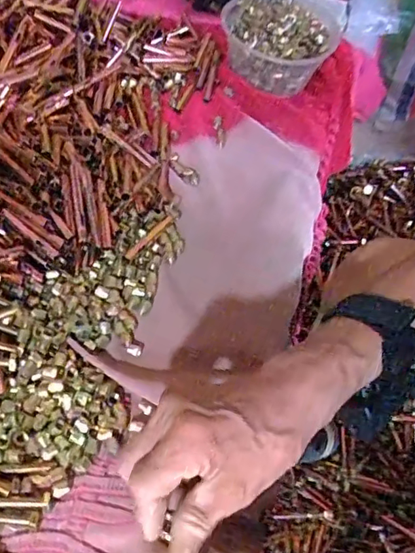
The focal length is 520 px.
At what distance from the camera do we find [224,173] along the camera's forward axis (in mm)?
688

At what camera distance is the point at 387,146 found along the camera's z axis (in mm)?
1331

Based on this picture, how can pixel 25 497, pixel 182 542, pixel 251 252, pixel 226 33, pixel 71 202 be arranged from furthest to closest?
1. pixel 226 33
2. pixel 251 252
3. pixel 71 202
4. pixel 25 497
5. pixel 182 542

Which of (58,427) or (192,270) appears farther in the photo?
(192,270)

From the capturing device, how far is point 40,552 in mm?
399

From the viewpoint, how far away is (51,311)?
1.675 feet

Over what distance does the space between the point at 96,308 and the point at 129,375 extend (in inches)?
3.36

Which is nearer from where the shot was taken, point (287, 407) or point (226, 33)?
point (287, 407)

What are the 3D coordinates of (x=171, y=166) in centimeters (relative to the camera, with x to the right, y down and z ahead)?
(-4.9, -14.4, 68.1)

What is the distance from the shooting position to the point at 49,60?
705 mm

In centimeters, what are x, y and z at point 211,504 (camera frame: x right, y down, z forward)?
(0.2, 14.1, 31.8)

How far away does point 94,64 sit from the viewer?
0.723 metres

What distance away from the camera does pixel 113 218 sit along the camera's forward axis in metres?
0.584

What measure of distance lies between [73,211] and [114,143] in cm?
13.1

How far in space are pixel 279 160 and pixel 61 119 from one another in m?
0.284

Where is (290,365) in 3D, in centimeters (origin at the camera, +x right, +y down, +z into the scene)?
(5.7, 6.2, 36.4)

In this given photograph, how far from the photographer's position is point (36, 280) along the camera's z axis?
53.3cm

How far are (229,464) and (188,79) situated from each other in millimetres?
620

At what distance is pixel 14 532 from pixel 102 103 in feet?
1.789

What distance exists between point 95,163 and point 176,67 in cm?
25.4

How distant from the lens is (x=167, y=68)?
2.512ft

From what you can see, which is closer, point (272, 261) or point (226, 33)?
point (272, 261)

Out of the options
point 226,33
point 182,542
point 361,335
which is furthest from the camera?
point 226,33
